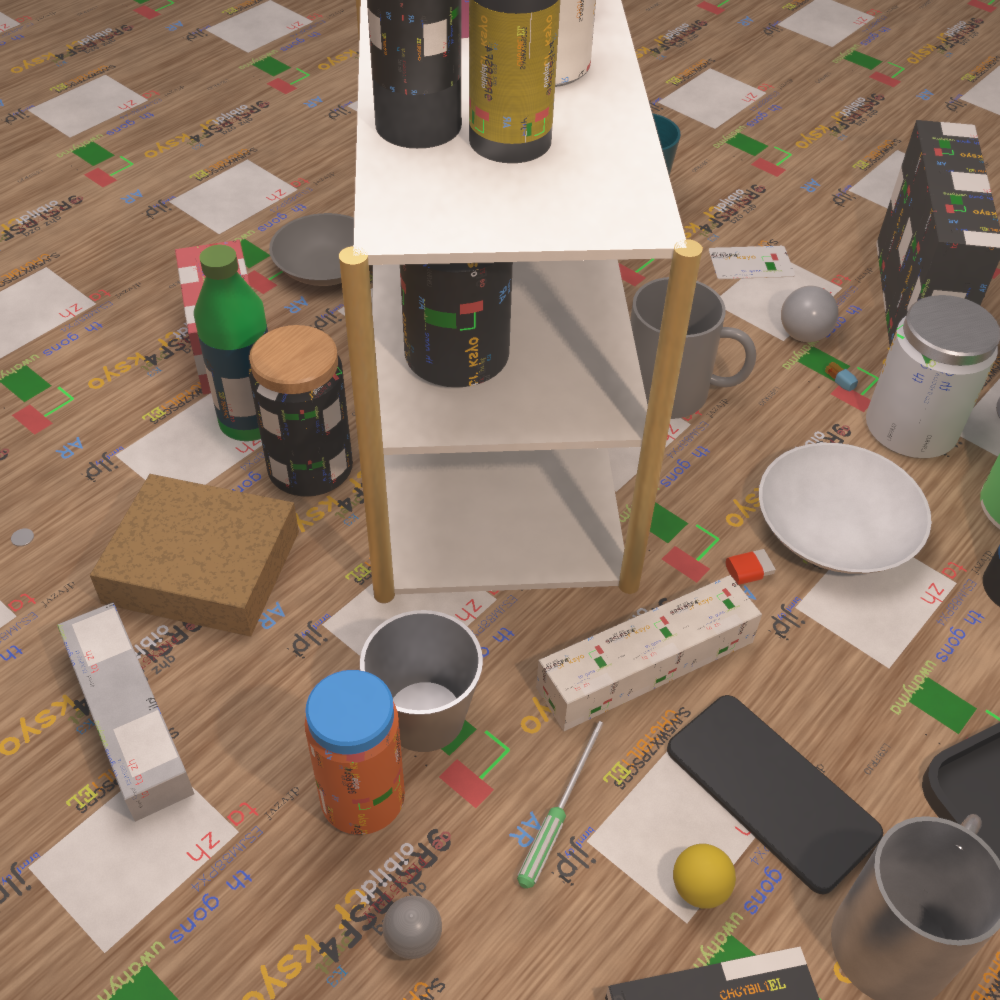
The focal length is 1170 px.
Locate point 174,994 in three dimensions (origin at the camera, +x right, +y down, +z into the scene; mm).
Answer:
(-214, 325, 769)

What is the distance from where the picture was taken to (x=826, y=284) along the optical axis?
1.264m

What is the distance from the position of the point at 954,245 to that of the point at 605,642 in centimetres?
50.2

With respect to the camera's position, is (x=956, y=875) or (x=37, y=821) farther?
(x=37, y=821)

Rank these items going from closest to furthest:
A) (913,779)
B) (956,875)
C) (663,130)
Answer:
(956,875)
(913,779)
(663,130)

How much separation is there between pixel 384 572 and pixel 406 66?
1.283 feet

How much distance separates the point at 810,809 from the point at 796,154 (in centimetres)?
87.3

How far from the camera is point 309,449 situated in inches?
39.32

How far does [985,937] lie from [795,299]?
0.663m

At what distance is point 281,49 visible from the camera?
5.125ft

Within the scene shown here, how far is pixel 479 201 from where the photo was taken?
754 mm

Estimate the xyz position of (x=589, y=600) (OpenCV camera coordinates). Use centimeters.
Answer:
(7.5, 8.4, 98.3)

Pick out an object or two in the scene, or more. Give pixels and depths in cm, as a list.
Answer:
- box (938, 222): 108.0 cm
- ball (704, 876): 78.7 cm

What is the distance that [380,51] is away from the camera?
748mm

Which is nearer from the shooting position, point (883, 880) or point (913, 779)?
point (883, 880)

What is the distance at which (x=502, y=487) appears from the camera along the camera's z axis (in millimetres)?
1053

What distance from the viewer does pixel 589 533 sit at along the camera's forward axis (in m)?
1.021

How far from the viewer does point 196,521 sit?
97.7cm
